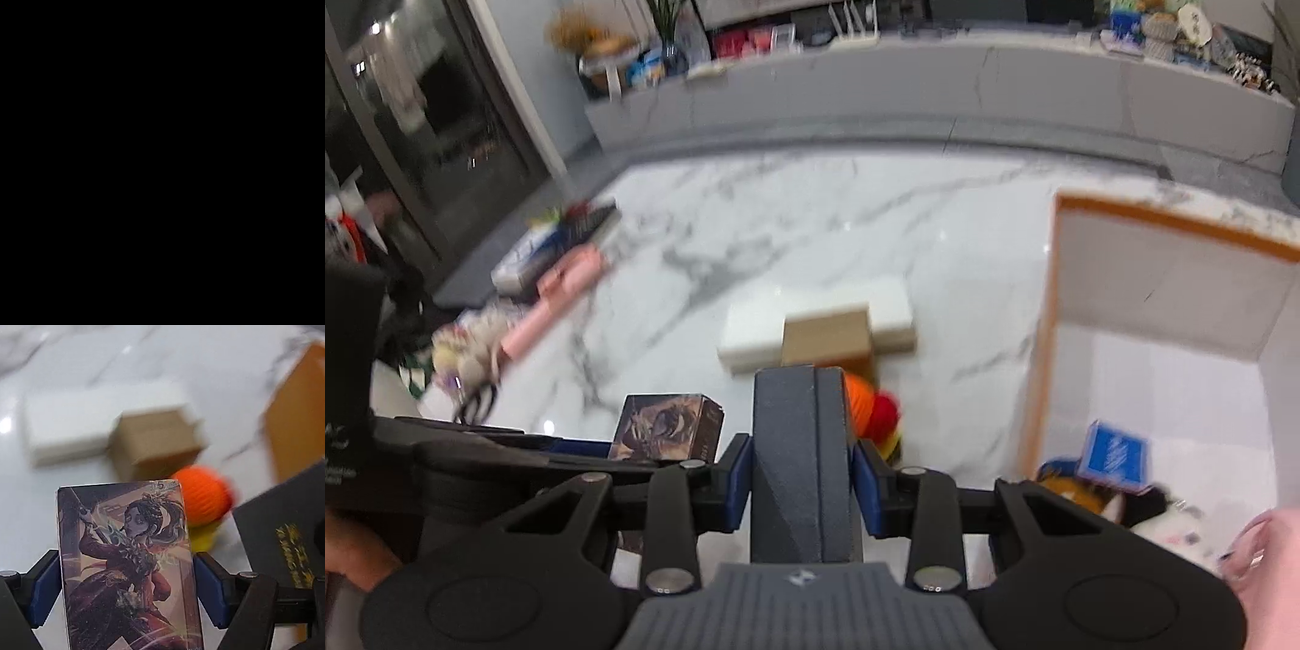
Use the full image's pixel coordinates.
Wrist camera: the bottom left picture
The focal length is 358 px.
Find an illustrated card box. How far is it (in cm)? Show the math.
Location: (128, 570)
Opposite edges: (62, 579), (192, 566)
Size in the image = √((192 − 62)² + (579 − 566)²) = 131 px
Physical size ≈ 4.8 cm
Depth = focal length × physical size / size in the image = 358 × 4.8 / 131 = 13.1 cm
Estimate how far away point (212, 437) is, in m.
0.362
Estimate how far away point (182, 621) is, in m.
0.121
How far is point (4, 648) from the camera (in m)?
0.064
